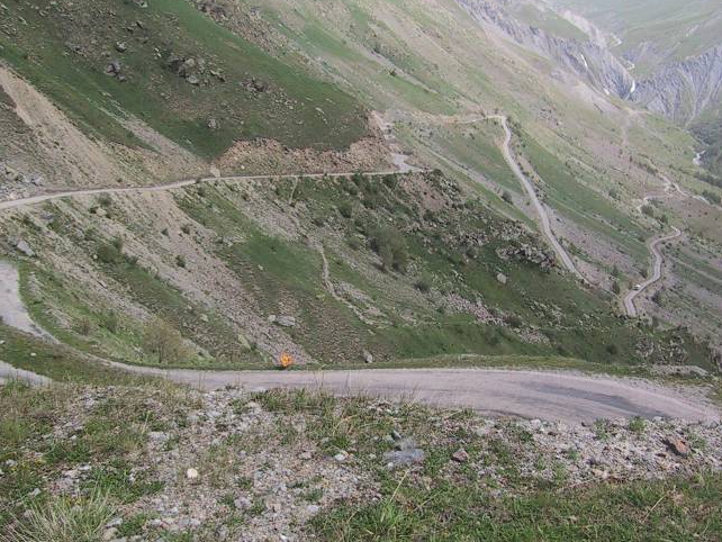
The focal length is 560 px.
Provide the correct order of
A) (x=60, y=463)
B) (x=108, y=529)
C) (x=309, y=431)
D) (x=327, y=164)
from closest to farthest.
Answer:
(x=108, y=529) < (x=60, y=463) < (x=309, y=431) < (x=327, y=164)

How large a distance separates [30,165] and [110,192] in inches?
211

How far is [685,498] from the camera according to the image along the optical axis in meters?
11.0

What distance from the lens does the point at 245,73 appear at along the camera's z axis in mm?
68481

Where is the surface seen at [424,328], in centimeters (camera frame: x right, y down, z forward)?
(567, 518, 4956)

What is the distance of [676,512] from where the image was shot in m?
10.5

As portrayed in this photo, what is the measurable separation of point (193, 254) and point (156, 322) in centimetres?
1202

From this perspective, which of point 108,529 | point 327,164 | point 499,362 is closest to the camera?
point 108,529

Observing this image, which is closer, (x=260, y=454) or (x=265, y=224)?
(x=260, y=454)

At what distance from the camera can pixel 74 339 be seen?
23040mm

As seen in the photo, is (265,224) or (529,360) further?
(265,224)

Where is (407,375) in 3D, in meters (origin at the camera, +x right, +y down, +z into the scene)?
(2.03, 4.54, 24.13)

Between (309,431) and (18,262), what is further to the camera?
(18,262)

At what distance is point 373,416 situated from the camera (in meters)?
14.1

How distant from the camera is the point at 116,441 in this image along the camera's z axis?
11591 mm

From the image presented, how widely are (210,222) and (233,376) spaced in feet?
88.6

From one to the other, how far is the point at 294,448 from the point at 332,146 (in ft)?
198

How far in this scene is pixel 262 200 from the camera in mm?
54286

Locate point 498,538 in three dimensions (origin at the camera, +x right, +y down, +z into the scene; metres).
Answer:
(2.39, 4.63, 9.53)

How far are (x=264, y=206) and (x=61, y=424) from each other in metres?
42.7

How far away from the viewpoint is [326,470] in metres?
11.4

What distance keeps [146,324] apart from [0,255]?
788cm

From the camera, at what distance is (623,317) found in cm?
7907
